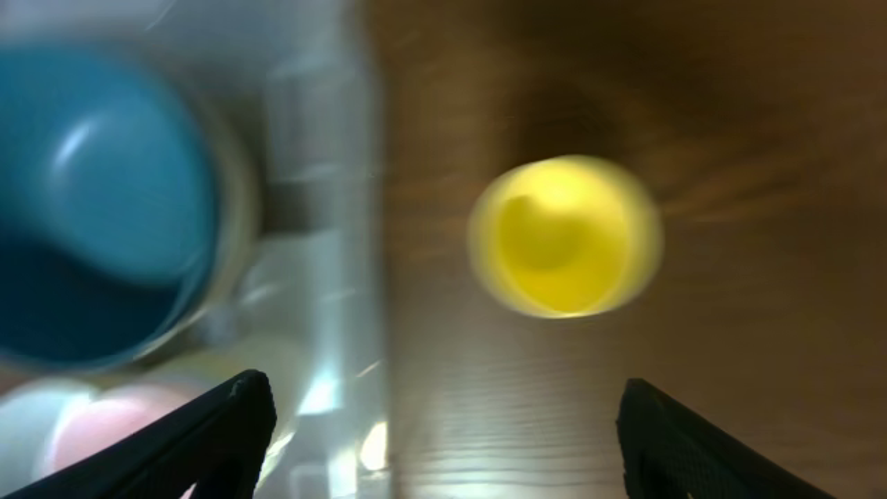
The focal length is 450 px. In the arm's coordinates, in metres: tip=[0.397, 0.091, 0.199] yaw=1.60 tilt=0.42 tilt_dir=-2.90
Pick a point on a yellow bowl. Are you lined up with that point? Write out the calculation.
Yellow bowl: pixel (564, 233)
Where the gripper would land: (470, 295)
Offset right in the image ≈ 0.049 m
Offset up in the image ≈ 0.041 m
Image right, in the arm's axes = (cos(yaw), sin(yaw)) = (cos(1.60), sin(1.60)) = (-0.029, 1.000)
Image up, in the arm's axes = (-sin(yaw), cos(yaw)) = (-1.000, -0.029)
Move = offset right · image right + offset up · image up = 0.049 · (-0.029, 1.000) + 0.041 · (-1.000, -0.029) = (-0.042, 0.048) m
New position = tip + move = (0.397, 0.091) + (-0.042, 0.048) = (0.355, 0.139) m
Length of the move = √((-0.042)² + 0.048²) = 0.064 m
Lined up (within 0.02 m)? 0.064 ≥ 0.02, so no
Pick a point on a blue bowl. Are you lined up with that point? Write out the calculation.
Blue bowl: pixel (108, 203)
Where the gripper would land: (470, 295)
Offset right in the image ≈ -0.231 m
Offset up in the image ≈ 0.060 m
Image right, in the arm's axes = (cos(yaw), sin(yaw)) = (cos(1.60), sin(1.60)) = (-0.029, 1.000)
Image up, in the arm's axes = (-sin(yaw), cos(yaw)) = (-1.000, -0.029)
Move = offset right · image right + offset up · image up = -0.231 · (-0.029, 1.000) + 0.060 · (-1.000, -0.029) = (-0.053, -0.233) m
New position = tip + move = (0.397, 0.091) + (-0.053, -0.233) = (0.344, -0.142) m
Length of the move = √((-0.053)² + (-0.233)²) = 0.239 m
Lined up (within 0.02 m)? 0.239 ≥ 0.02, so no
